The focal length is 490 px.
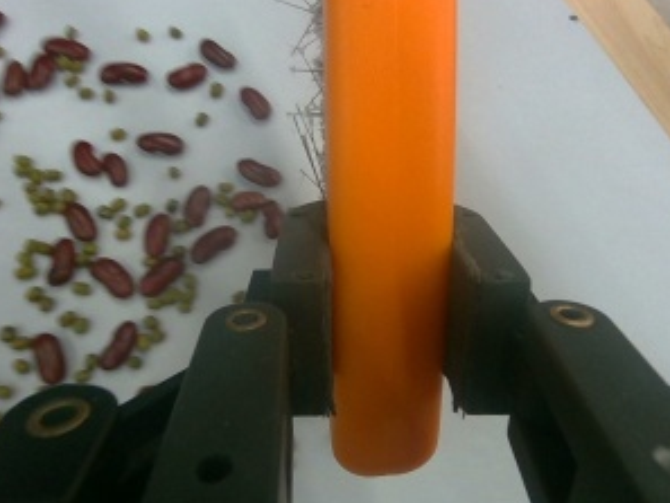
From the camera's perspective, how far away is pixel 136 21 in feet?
0.664

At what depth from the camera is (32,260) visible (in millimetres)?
160

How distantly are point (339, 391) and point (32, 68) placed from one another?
17.8 centimetres

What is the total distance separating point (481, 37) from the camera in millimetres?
247

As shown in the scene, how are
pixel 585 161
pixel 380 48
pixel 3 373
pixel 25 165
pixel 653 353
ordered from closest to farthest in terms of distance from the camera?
pixel 380 48, pixel 3 373, pixel 25 165, pixel 653 353, pixel 585 161

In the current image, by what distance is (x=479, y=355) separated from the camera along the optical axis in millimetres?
71

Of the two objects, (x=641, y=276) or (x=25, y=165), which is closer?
(x=25, y=165)

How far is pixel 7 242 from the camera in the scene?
0.160 m

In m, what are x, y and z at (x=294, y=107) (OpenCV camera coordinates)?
(-0.017, -0.061, 0.206)

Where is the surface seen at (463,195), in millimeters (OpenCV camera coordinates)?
(55, -24, 210)

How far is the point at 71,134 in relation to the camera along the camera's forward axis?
7.04 inches

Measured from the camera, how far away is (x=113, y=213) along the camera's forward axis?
0.171 m

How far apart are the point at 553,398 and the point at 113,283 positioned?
143 millimetres

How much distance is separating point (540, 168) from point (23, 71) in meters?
0.217

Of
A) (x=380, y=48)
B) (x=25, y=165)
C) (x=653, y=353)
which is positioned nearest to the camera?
(x=380, y=48)

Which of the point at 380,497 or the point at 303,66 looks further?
the point at 303,66

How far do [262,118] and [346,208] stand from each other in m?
0.139

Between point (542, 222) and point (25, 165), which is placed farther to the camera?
point (542, 222)

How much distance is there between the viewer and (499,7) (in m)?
0.258

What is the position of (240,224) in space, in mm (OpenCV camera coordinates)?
(-35, -10, 181)

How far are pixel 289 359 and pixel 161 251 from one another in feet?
0.379

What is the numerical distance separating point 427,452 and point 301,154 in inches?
5.49

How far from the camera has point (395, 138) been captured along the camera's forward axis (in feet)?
0.230
